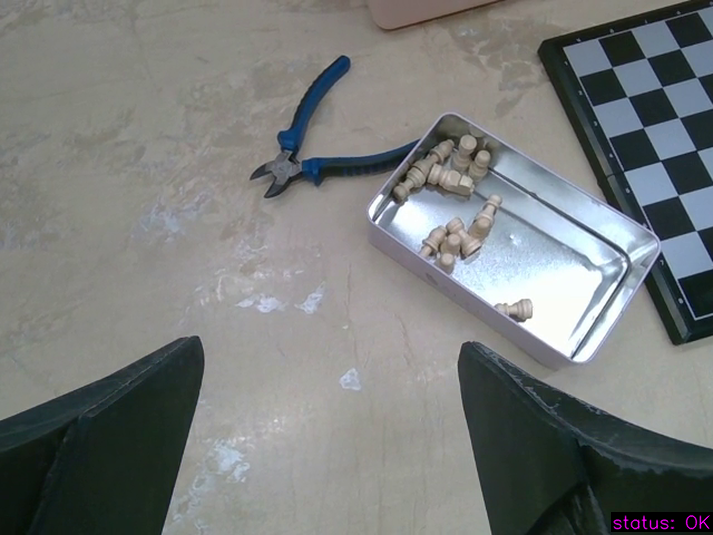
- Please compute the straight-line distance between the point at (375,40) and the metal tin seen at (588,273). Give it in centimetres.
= 29.0
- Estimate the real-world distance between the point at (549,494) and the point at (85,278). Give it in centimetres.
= 42.5
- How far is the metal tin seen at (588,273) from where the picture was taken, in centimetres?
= 38.8
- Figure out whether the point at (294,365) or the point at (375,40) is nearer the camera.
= point at (294,365)
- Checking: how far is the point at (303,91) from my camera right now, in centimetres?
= 45.1
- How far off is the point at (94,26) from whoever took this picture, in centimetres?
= 48.6
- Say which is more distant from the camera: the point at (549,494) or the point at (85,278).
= point at (85,278)
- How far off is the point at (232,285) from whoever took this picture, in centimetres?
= 40.2
